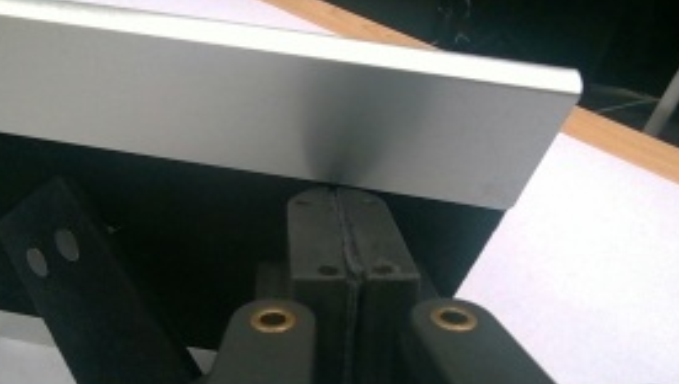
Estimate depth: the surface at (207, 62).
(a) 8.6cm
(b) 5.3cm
(a) 8.6cm
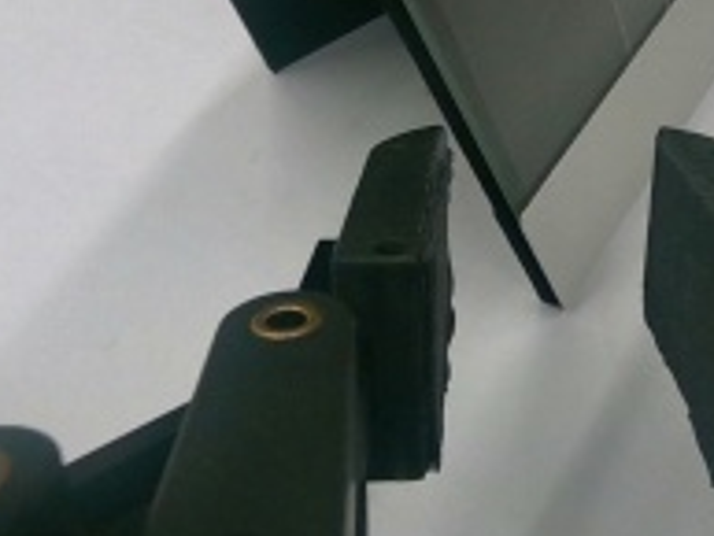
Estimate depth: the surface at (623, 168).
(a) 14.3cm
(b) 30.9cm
(a) 14.3cm
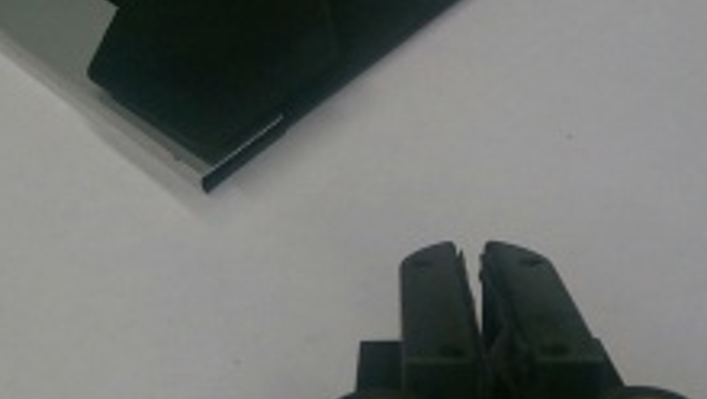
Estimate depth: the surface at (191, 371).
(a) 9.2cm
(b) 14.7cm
(b) 14.7cm
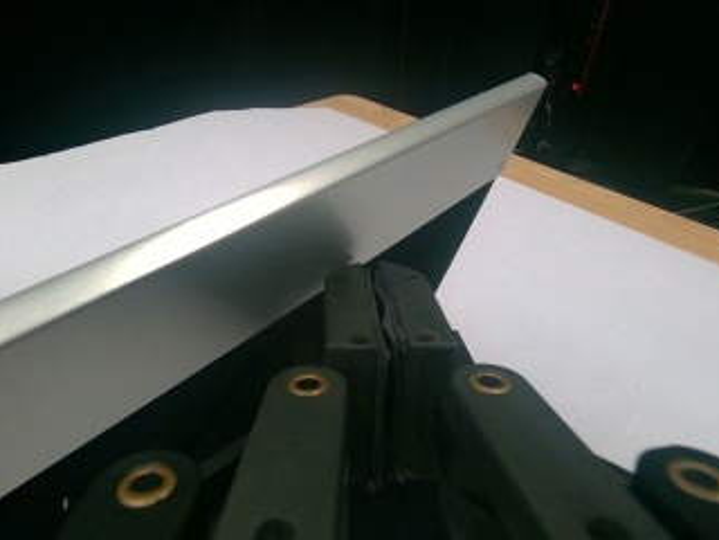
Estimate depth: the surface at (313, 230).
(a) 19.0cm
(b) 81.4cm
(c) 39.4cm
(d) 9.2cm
(d) 9.2cm
